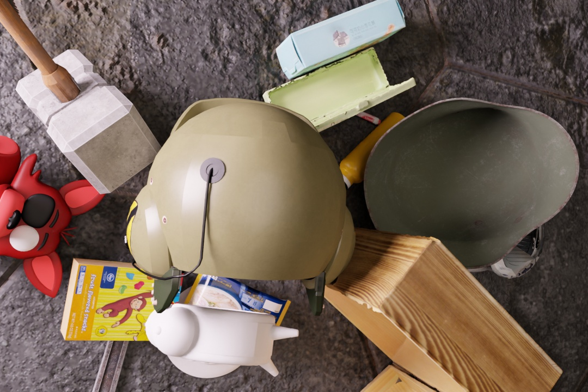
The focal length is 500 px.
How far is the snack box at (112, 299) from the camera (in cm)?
61.9
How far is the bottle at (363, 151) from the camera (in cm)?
74.2
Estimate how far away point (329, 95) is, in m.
0.652
